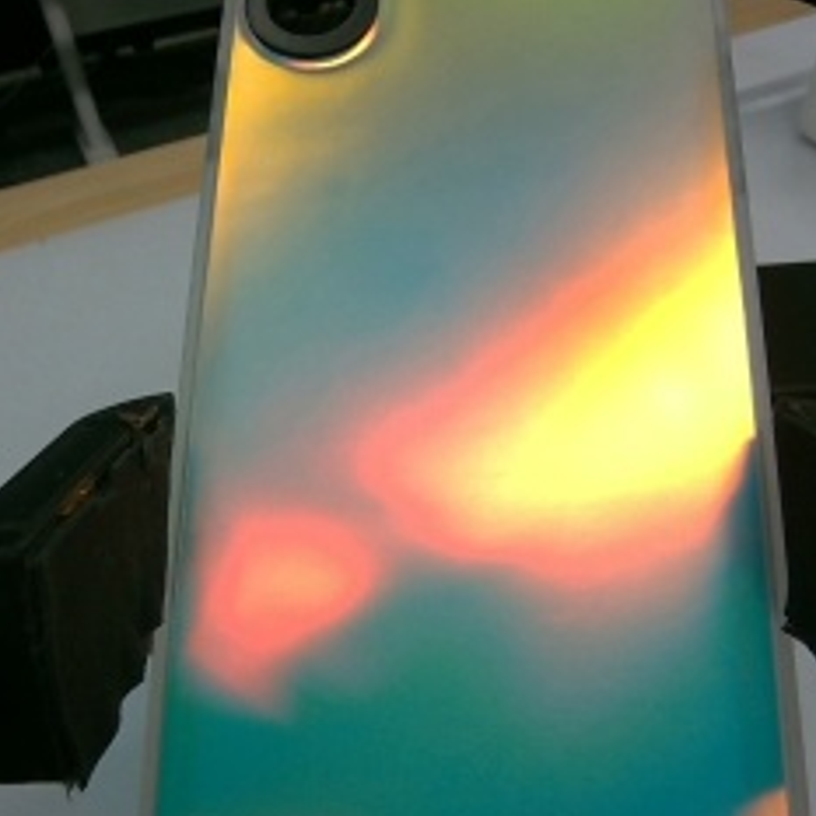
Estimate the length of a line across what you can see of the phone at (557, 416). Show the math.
Actual size ~ 6.4 cm
Endpoints: (187, 416), (765, 416)
Size in pixels = 765 - 187 = 578 px
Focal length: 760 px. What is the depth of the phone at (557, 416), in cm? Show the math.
Distance from the camera = focal length * actual size / size in pixels = 760 * 6.4 / 578 = 8.4 cm
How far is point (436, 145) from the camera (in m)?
0.091
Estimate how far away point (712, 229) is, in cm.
8.9
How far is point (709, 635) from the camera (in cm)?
8.1
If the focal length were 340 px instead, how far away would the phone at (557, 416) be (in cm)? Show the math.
Distance from the camera = focal length * actual size / size in pixels = 340 * 6.4 / 578 = 3.8 cm
